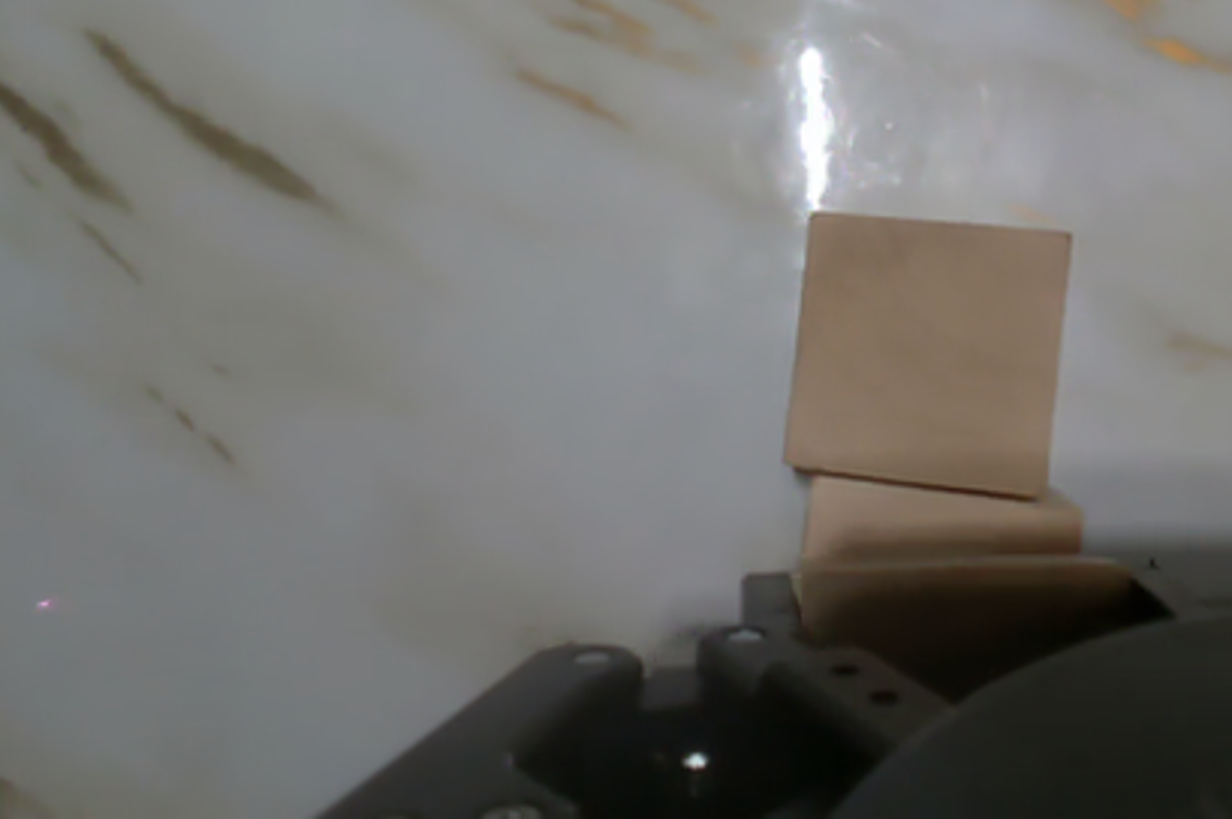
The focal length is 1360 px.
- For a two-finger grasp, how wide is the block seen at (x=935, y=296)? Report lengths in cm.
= 5
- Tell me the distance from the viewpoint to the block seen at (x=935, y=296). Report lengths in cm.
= 25
